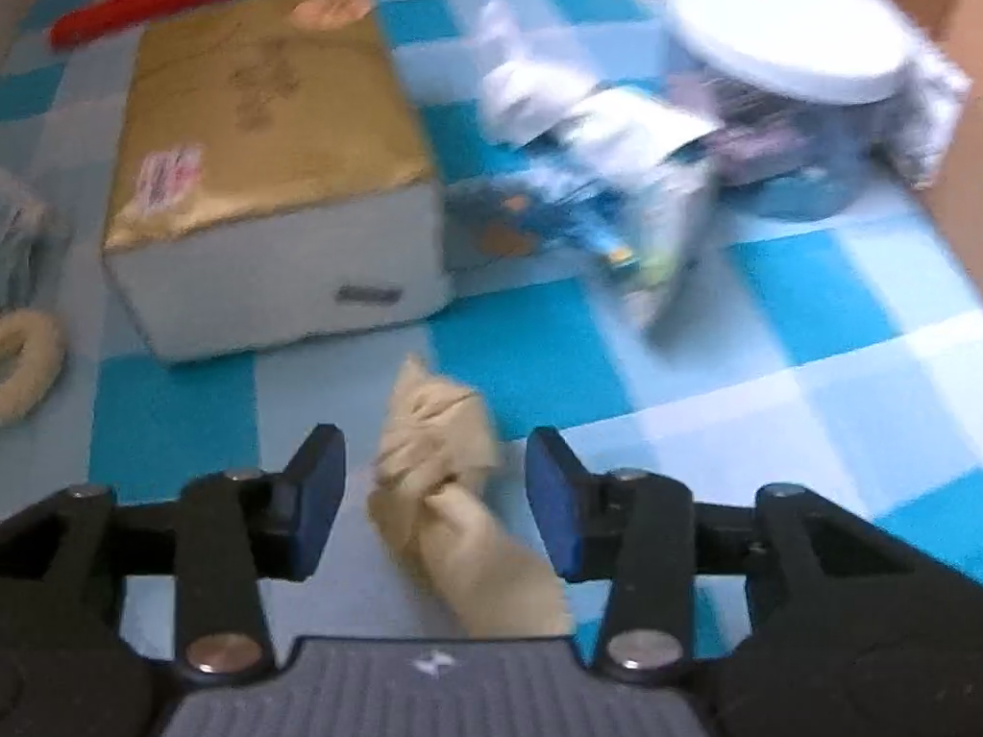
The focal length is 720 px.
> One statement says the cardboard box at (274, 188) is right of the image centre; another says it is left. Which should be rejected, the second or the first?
the first
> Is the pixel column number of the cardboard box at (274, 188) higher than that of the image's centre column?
no
